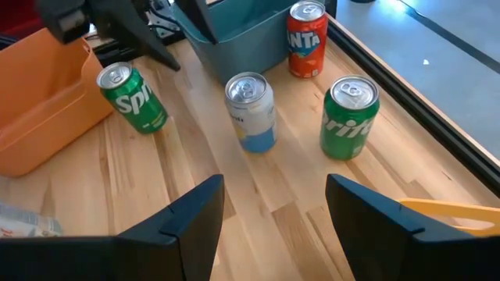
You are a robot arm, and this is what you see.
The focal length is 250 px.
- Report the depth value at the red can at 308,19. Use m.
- Measured from the camera, the red can at 308,19 is 0.382 metres away.
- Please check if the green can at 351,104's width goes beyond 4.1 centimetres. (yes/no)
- Yes.
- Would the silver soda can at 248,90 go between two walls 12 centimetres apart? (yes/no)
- Yes.
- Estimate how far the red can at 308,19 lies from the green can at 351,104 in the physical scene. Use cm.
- As the crow flies, the green can at 351,104 to the red can at 308,19 is 17.1 centimetres.
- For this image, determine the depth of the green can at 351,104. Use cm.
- In this image, the depth of the green can at 351,104 is roughly 29.0 centimetres.
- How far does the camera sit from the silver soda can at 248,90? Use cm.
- Measured from the camera, the silver soda can at 248,90 is 32.3 centimetres away.
